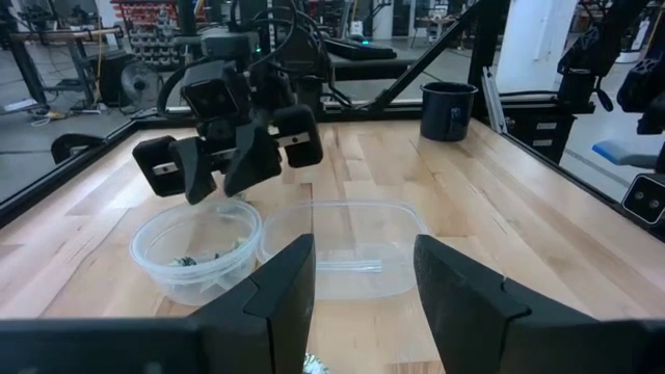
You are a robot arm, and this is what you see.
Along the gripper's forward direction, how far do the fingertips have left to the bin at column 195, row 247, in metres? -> 0.252 metres.
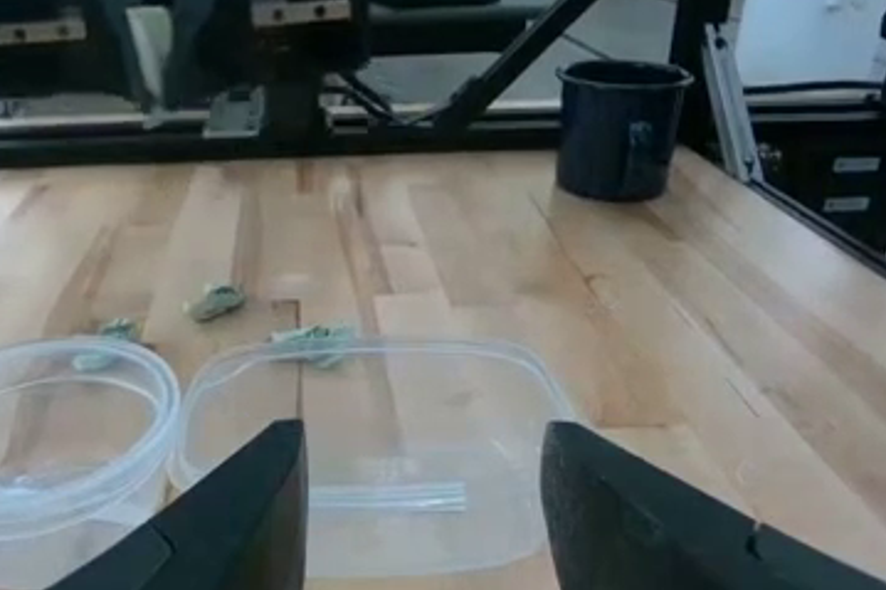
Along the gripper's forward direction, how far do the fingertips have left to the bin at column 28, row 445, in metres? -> 0.258 metres.
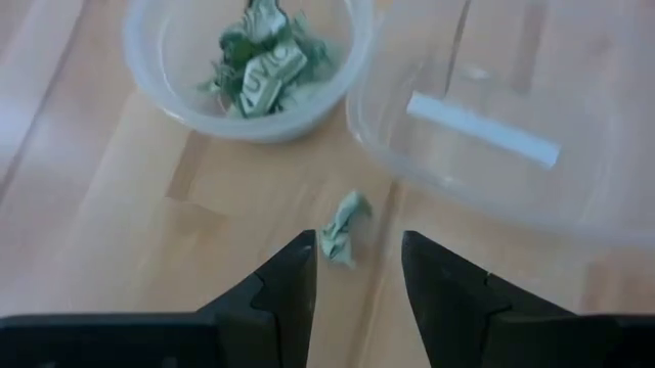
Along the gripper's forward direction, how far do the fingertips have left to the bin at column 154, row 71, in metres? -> 0.094 metres.
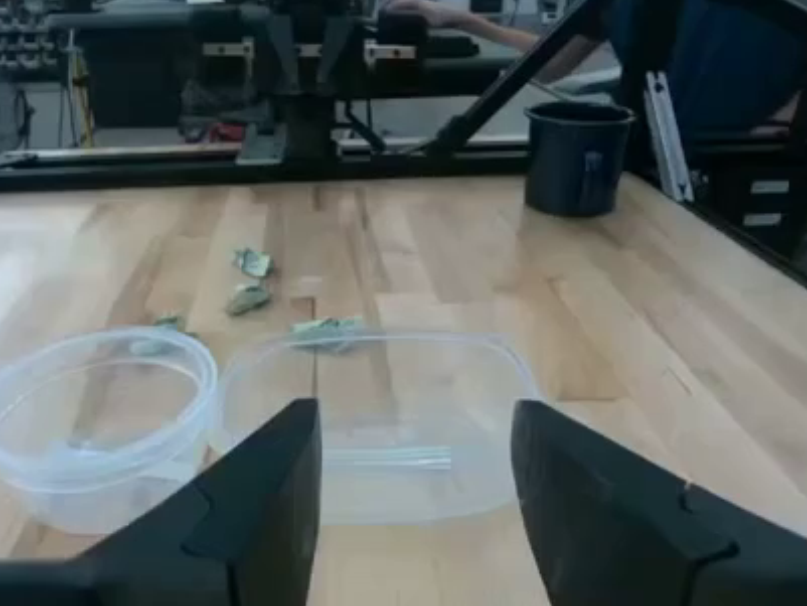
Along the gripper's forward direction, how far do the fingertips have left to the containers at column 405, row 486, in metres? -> 0.201 metres.
